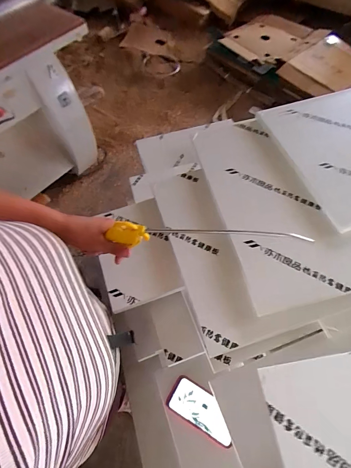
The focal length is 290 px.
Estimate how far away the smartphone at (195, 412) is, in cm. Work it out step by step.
Edge pixels: (167, 397), (231, 442)
Real span parallel to the image plane ~ 18.0 cm
Span in pixels = sqrt((231 - 167)**2 + (442 - 397)**2) = 78 px
Distance from the camera = focal length * real span / span in pixels = 290 * 18.0 / 78 = 66.9 cm
